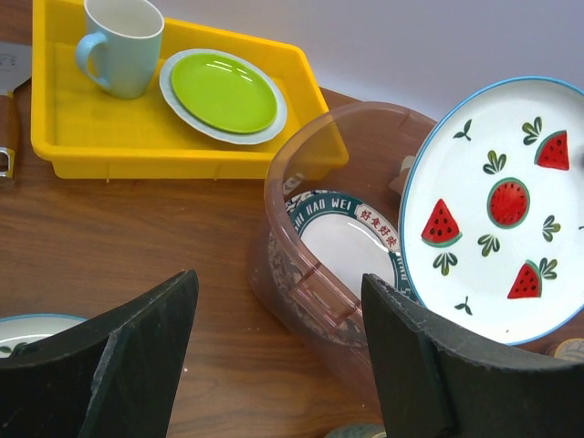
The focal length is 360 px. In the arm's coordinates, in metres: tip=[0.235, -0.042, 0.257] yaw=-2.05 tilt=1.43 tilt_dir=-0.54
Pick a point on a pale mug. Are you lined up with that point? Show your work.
Pale mug: pixel (122, 41)
Where the gripper would land if lowered straight down: (183, 378)
Error right in the picture ≈ -0.135 m
Error up in the picture ≈ 0.316 m
Picture right, in the arm's axes = (cos(yaw), sin(yaw)) = (cos(-2.05), sin(-2.05)) = (-0.461, -0.887)
Picture up, in the arm's axes = (-sin(yaw), cos(yaw)) = (0.887, -0.461)
Move = error right · picture right + error up · picture up = -0.135 · (-0.461, -0.887) + 0.316 · (0.887, -0.461) = (0.343, -0.026) m
New position = tip + move = (0.235, -0.042) + (0.343, -0.026) = (0.578, -0.068) m
Distance to move = √(0.343² + (-0.026)²) = 0.344 m
Lined up (within 0.02 m)? 0.344 ≥ 0.02, so no
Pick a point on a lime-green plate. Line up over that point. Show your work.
Lime-green plate: pixel (217, 88)
Where the gripper would land if lowered straight down: (183, 378)
Error right in the picture ≈ -0.022 m, after correcting for the viewing angle (in raw pixels, the point is right of the landing spot)
Error up in the picture ≈ 0.370 m
Picture right, in the arm's axes = (cos(yaw), sin(yaw)) = (cos(-2.05), sin(-2.05)) = (-0.461, -0.887)
Picture up, in the arm's axes = (-sin(yaw), cos(yaw)) = (0.887, -0.461)
Move = error right · picture right + error up · picture up = -0.022 · (-0.461, -0.887) + 0.370 · (0.887, -0.461) = (0.338, -0.151) m
New position = tip + move = (0.235, -0.042) + (0.338, -0.151) = (0.573, -0.193) m
Distance to move = √(0.338² + (-0.151)²) = 0.370 m
Lined up already (within 0.02 m)? 0.370 ≥ 0.02, so no
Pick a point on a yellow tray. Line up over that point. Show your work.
Yellow tray: pixel (94, 134)
Where the gripper would land if lowered straight down: (183, 378)
Error right in the picture ≈ -0.150 m
Error up in the picture ≈ 0.258 m
Picture right, in the arm's axes = (cos(yaw), sin(yaw)) = (cos(-2.05), sin(-2.05)) = (-0.461, -0.887)
Picture up, in the arm's axes = (-sin(yaw), cos(yaw)) = (0.887, -0.461)
Move = error right · picture right + error up · picture up = -0.150 · (-0.461, -0.887) + 0.258 · (0.887, -0.461) = (0.298, 0.014) m
New position = tip + move = (0.235, -0.042) + (0.298, 0.014) = (0.533, -0.028) m
Distance to move = √(0.298² + 0.014²) = 0.298 m
Lined up already (within 0.02 m)? 0.298 ≥ 0.02, so no
